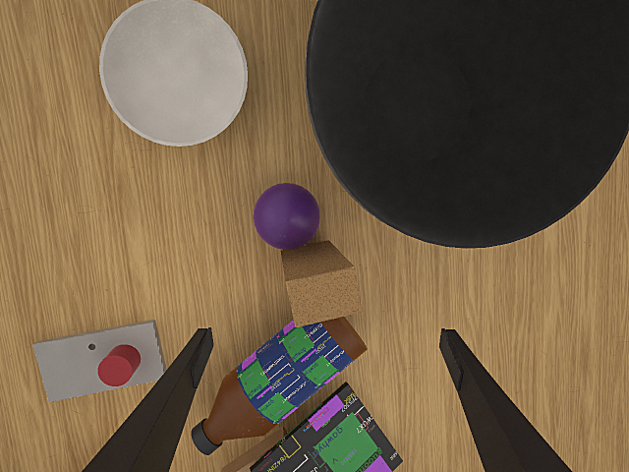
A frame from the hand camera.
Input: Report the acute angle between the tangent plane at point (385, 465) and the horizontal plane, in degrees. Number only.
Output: 15
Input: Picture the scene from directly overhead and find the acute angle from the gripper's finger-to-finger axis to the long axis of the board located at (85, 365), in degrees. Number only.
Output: 9
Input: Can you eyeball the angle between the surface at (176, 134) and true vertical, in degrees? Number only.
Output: 45
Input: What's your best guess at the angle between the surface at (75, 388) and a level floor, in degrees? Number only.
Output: 0
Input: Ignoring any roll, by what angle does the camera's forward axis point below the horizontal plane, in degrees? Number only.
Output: 80
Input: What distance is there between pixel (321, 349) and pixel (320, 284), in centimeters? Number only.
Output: 9.7
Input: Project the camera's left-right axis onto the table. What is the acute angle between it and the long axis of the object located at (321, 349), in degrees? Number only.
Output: 39
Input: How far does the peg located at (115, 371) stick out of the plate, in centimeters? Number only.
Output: 2.5
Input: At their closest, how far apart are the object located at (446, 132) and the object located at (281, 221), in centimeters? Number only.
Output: 3.8
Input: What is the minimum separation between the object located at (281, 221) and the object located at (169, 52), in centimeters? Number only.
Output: 6.4
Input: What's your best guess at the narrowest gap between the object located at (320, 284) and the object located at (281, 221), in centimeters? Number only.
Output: 0.5
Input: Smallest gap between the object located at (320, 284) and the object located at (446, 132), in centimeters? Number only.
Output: 3.7
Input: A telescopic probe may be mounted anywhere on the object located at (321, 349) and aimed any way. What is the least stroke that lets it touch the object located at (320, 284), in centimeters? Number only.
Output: 1.2
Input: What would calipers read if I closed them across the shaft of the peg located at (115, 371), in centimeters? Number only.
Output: 3.0
